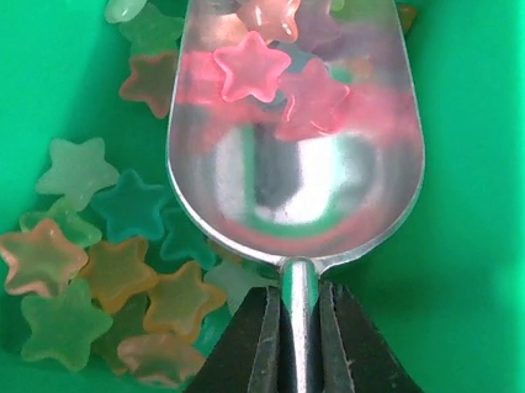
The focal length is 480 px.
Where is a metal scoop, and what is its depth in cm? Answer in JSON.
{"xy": [300, 195], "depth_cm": 10.2}
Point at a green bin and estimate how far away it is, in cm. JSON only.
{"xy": [510, 297], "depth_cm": 7.9}
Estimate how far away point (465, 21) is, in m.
0.119
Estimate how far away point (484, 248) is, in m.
0.089
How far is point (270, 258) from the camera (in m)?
0.092
